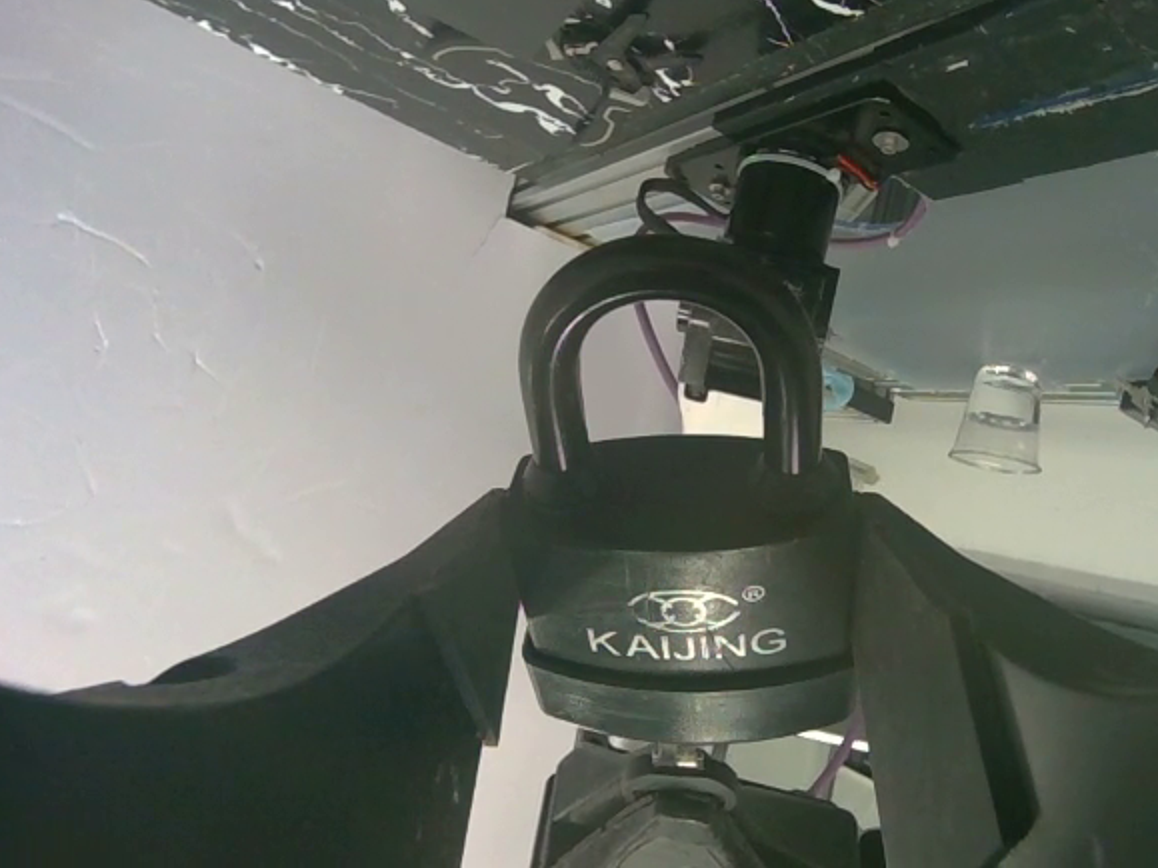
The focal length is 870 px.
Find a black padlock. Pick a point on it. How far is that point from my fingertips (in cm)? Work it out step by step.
Where the fingertips would meet: pixel (688, 508), depth ≈ 14.9 cm
Black padlock: pixel (683, 539), depth ≈ 12.5 cm
Ahead = object depth - fingertip depth = 12.5 - 14.9 = -2.4 cm
Right of the fingertips ≈ 0.0 cm
Down from the fingertips ≈ 0.1 cm
Straight-line distance = sqrt(ahead^2 + right^2 + down^2) = sqrt((-2.4)^2 + 0.0^2 + 0.1^2) = 2.4 cm
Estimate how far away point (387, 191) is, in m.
0.688
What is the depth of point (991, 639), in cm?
8.0
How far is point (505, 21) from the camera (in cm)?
40.7
